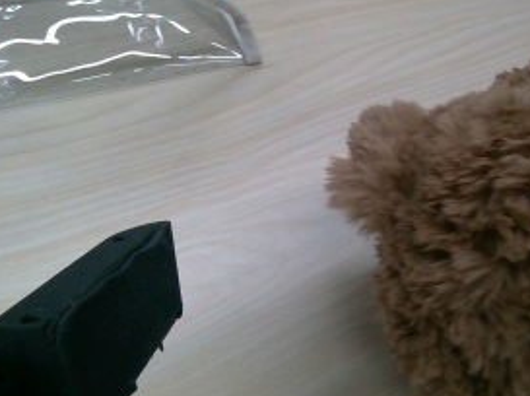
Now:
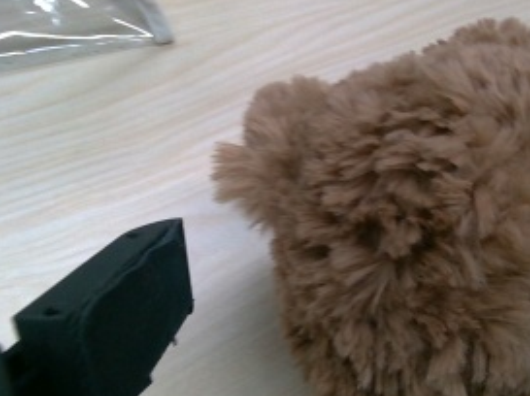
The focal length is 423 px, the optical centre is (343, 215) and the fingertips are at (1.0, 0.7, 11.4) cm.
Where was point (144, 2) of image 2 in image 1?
[240, 28]
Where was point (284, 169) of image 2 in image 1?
[395, 183]
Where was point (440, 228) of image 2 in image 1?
out of view
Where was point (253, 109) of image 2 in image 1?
[361, 129]
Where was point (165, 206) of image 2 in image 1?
[259, 211]
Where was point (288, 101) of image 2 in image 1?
[394, 124]
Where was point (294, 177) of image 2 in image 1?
[405, 190]
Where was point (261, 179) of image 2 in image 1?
[374, 191]
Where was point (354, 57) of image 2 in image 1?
[426, 79]
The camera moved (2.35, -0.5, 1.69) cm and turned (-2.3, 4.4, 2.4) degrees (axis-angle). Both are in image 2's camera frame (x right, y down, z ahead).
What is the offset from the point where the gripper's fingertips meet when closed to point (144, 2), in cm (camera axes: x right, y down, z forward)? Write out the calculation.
Same point in image 1: (240, 28)
Lens distortion: small
With the camera's turn undone = (240, 28) rotated by (2.3, -4.4, -2.4) degrees = (194, 8)
Shift in x = 194 - 144 = 50 px
Pixels from centre = 194 - 343 = -149 px
Depth = (focal length × move right - pixels from centre × move ahead) / shift = (423 × 2.35 - (-149) × 1.69) / 50 = (994.05 - (-251.81)) / 50 = 1245.86 / 50 = 24.9 cm
Right of the camera ≈ -11.9 cm
Down from the camera ≈ -12.6 cm
From the fingertips = (right, down, depth) - fingertips = (-11.9, -12.6, 24.9) - (1.0, 0.7, 11.4) = (-12.9, -13.3, 13.5) cm
If I closed now, would that point be between the fingertips? no
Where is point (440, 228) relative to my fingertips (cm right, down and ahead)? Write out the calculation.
Same point in image 1: out of view, so can't triangulate
Depth ≈ 8.2 cm
Right of the camera = (x - centre x) × depth / focal length = (440 - 343) × 8.2 / 423 = 1.9 cm
Down from the camera = (y - centre y) × depth / focal length = (228 - 215) × 8.2 / 423 = 0.3 cm
From the fingertips = (right, down, depth) - fingertips = (1.9, 0.3, 8.2) - (1.0, 0.7, 11.4) = (0.9, -0.4, -3.2) cm
If I closed now, would that point be between the fingertips? maybe
